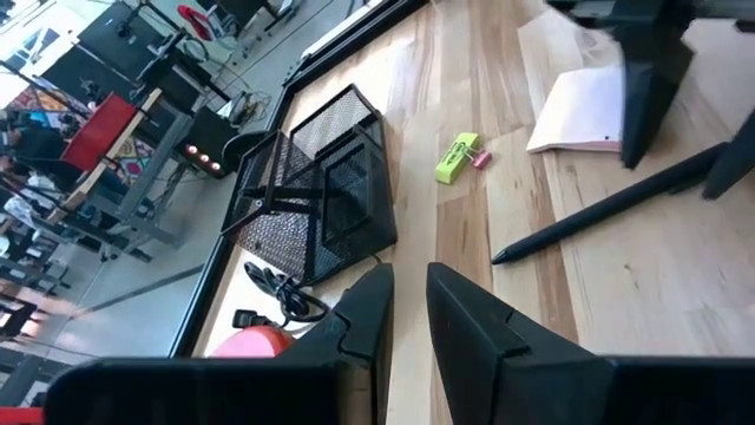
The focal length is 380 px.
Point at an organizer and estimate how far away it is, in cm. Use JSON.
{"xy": [310, 218], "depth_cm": 34.3}
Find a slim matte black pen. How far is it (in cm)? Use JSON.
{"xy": [690, 170], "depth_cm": 19.9}
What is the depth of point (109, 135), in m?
3.165
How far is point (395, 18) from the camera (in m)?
0.590
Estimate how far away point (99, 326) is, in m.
3.390
